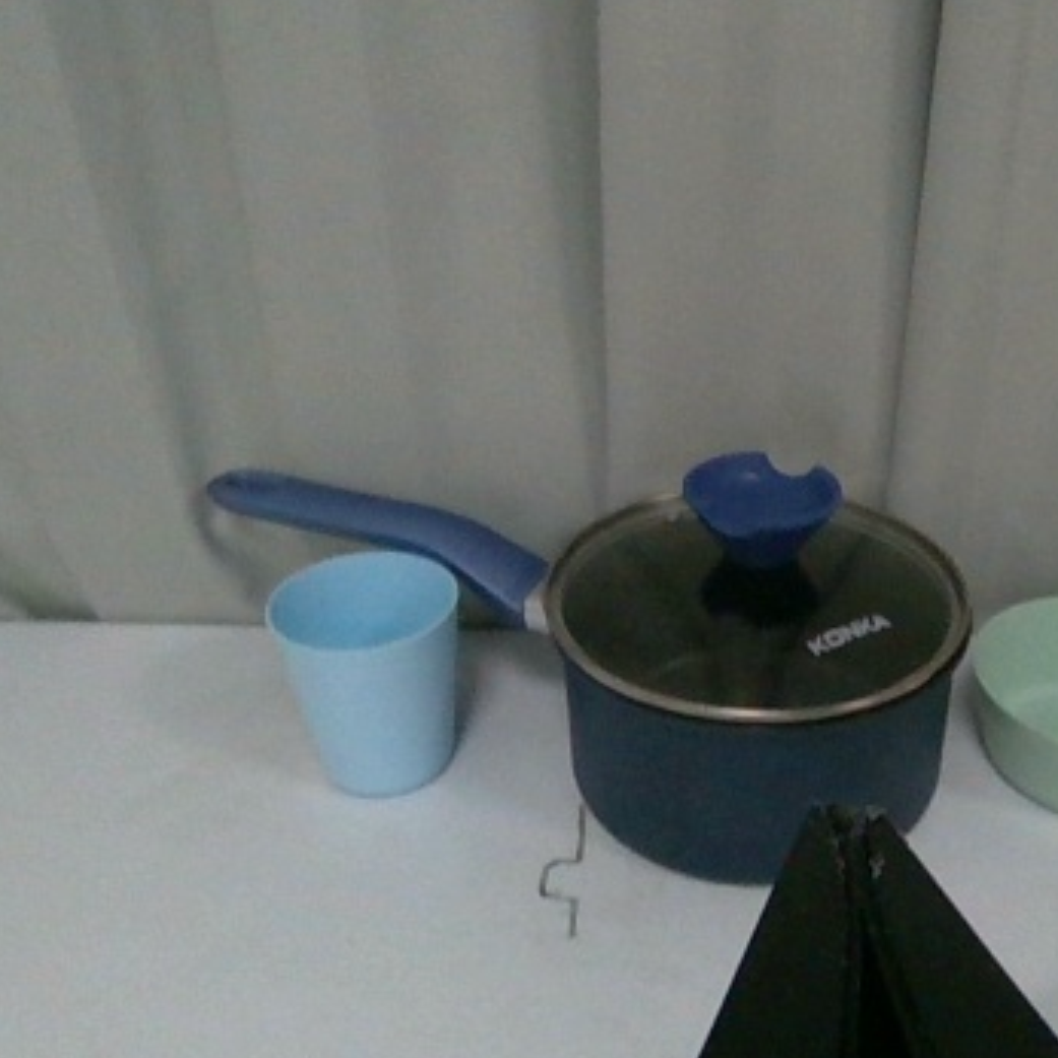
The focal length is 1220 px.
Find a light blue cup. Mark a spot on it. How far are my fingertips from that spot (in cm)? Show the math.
Where the fingertips would meet: pixel (816, 817), depth ≈ 10.2 cm
Light blue cup: pixel (367, 620), depth ≈ 52.2 cm
Forward = object depth − fingertip depth = 52.2 − 10.2 = 42.0 cm
Right of the fingertips ≈ -15.6 cm
Down from the fingertips ≈ 0.4 cm
Distance = √(forward² + right² + down²) = √(42.0² + (-15.6)² + 0.4²) = 44.8 cm
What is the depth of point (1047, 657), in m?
0.577
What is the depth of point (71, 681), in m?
0.585
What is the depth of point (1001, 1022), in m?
0.074
